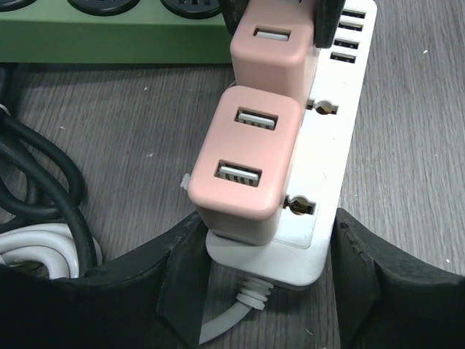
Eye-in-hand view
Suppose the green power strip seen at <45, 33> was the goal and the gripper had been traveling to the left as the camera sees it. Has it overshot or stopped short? stopped short
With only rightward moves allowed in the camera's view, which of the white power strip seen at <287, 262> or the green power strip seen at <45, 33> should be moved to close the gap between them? the green power strip
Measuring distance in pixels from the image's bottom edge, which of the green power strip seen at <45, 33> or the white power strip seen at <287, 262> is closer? the white power strip
